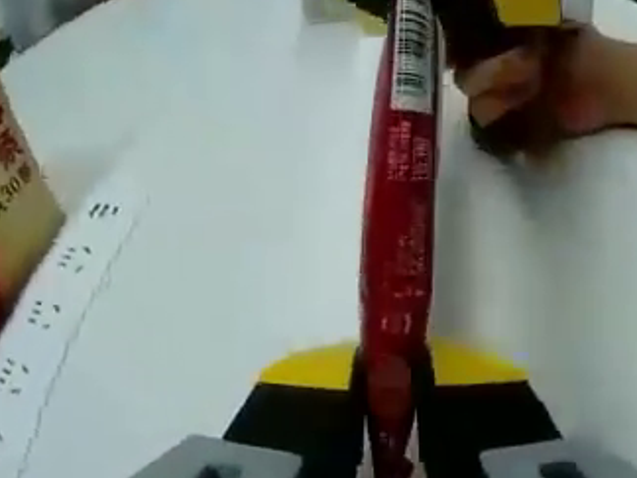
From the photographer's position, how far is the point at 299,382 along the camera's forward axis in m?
0.093

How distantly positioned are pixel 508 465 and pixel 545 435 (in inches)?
0.54

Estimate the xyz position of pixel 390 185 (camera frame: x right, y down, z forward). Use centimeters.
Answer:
(1.8, -1.4, 10.5)

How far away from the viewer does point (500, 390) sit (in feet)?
0.267

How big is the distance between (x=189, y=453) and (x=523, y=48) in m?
0.226

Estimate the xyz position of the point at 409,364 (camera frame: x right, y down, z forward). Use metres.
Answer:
(0.021, 0.031, 0.096)

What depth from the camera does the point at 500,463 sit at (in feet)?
0.190

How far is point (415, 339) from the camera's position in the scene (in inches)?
3.85

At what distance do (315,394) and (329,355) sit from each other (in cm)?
1.9

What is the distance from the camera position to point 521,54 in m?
0.185

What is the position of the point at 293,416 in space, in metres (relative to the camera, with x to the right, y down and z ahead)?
(-0.006, 0.037, 0.081)

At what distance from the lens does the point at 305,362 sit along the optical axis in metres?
0.103

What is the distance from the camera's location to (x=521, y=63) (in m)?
0.187

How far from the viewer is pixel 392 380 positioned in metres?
0.095

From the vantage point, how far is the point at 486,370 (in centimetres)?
8.9
